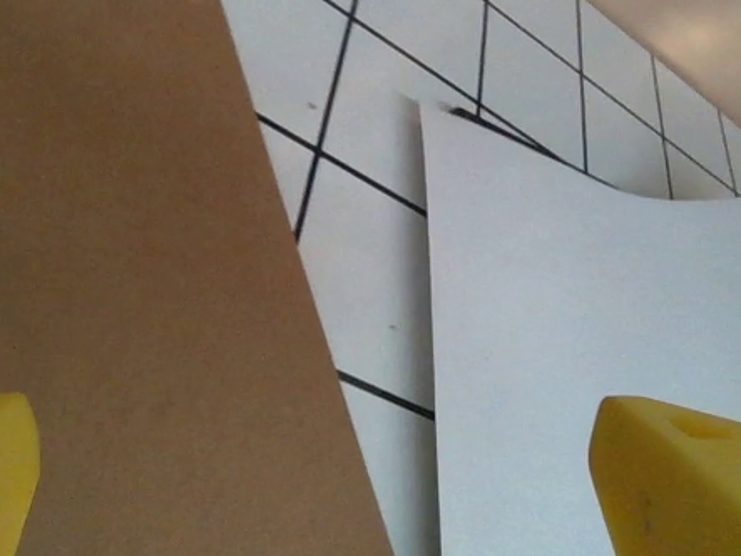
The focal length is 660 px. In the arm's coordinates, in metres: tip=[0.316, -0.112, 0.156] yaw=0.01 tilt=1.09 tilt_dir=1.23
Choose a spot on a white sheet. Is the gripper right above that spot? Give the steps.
White sheet: at (581, 292)
Spot straight below the gripper: (44, 499)
Error right in the image ≈ 0.283 m
Error up in the image ≈ 0.126 m
Image right, in the arm's axes = (cos(yaw), sin(yaw)) = (cos(0.01), sin(0.01)) = (1.000, 0.010)
Image up, in the arm's axes = (-sin(yaw), cos(yaw)) = (-0.010, 1.000)
Move = error right × image right + error up × image up = 0.283 × (1.000, 0.010) + 0.126 × (-0.010, 1.000) = (0.282, 0.129) m
Goal = tip + move = (0.316, -0.112) + (0.282, 0.129) = (0.598, 0.017) m
Distance to move = √(0.282² + 0.129²) = 0.310 m
Lined up (within 0.02 m)? 0.310 ≥ 0.02, so no
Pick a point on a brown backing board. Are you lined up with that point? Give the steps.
Brown backing board: at (27, 200)
Spot straight below the gripper: (44, 499)
Error right in the image ≈ -0.025 m
Error up in the image ≈ 0.095 m
Image right, in the arm's axes = (cos(yaw), sin(yaw)) = (cos(0.01), sin(0.01)) = (1.000, 0.010)
Image up, in the arm's axes = (-sin(yaw), cos(yaw)) = (-0.010, 1.000)
Move = error right × image right + error up × image up = -0.025 × (1.000, 0.010) + 0.095 × (-0.010, 1.000) = (-0.026, 0.095) m
Goal = tip + move = (0.316, -0.112) + (-0.026, 0.095) = (0.290, -0.017) m
Distance to move = √((-0.026)² + 0.095²) = 0.098 m
Lined up (within 0.02 m)? 0.098 ≥ 0.02, so no
